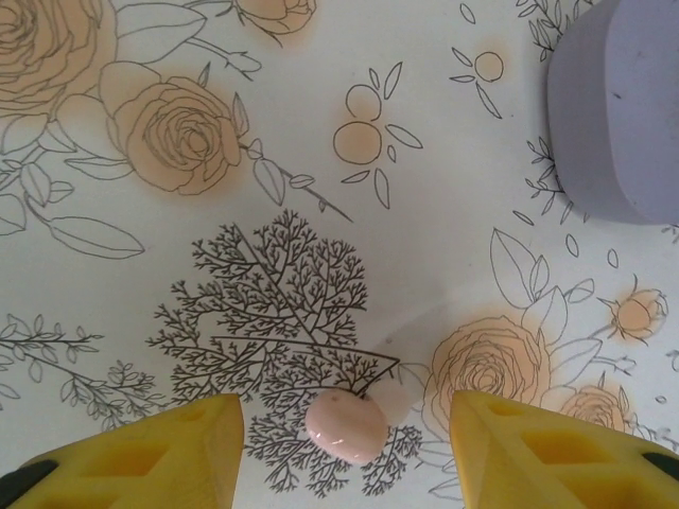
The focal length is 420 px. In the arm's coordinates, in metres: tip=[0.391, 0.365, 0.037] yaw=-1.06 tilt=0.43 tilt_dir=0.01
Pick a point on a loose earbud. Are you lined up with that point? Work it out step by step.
Loose earbud: at (347, 425)
Spot straight below the gripper: (334, 387)
Gap right in the image ~ 0.002 m
Gap up in the image ~ -0.008 m
Image right, in the arm's axes = (cos(yaw), sin(yaw)) = (cos(-1.06), sin(-1.06)) = (0.489, -0.872)
Image up, in the arm's axes = (-sin(yaw), cos(yaw)) = (0.872, 0.489)
Move = gap right * image right + gap up * image up = 0.002 * (0.489, -0.872) + (-0.008) * (0.872, 0.489) = (-0.006, -0.006) m
New position = tip + move = (0.391, 0.365) + (-0.006, -0.006) = (0.385, 0.359) m
Distance to move = sqrt((-0.006)**2 + (-0.006)**2) = 0.008 m
Lined up (within 0.02 m)? 0.008 < 0.02, so yes
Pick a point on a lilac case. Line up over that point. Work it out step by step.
Lilac case: at (626, 118)
Spot straight below the gripper: (334, 387)
Gap right in the image ~ 0.064 m
Gap up in the image ~ 0.065 m
Image right, in the arm's axes = (cos(yaw), sin(yaw)) = (cos(-1.06), sin(-1.06)) = (0.489, -0.872)
Image up, in the arm's axes = (-sin(yaw), cos(yaw)) = (0.872, 0.489)
Move = gap right * image right + gap up * image up = 0.064 * (0.489, -0.872) + 0.065 * (0.872, 0.489) = (0.088, -0.024) m
New position = tip + move = (0.391, 0.365) + (0.088, -0.024) = (0.479, 0.341) m
Distance to move = sqrt(0.088**2 + (-0.024)**2) = 0.091 m
Already lined up (within 0.02 m)? 0.091 >= 0.02, so no
